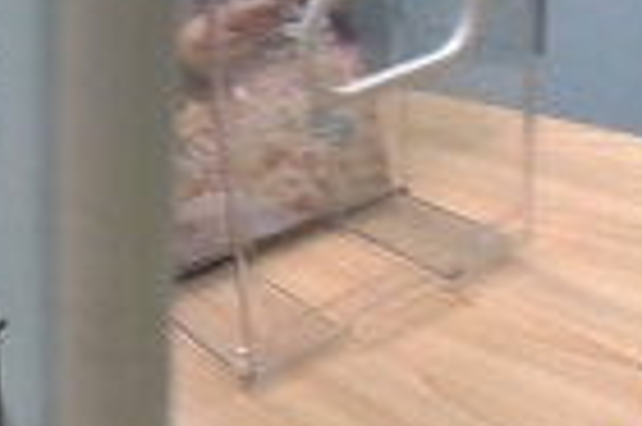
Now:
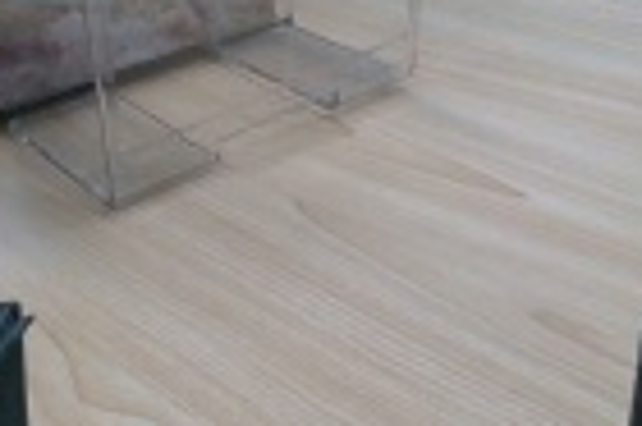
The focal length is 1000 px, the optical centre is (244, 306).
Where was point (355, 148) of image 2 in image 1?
[477, 320]
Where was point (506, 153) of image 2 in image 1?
[626, 324]
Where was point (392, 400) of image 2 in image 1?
out of view
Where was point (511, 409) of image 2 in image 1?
out of view
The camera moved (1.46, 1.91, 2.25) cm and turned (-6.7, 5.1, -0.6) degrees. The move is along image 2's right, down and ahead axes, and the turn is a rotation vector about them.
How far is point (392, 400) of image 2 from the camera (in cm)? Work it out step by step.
In image 1: out of view, so can't triangulate
Estimated depth ≈ 25.5 cm
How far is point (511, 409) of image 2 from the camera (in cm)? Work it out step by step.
In image 1: out of view, so can't triangulate
Estimated depth ≈ 25.1 cm
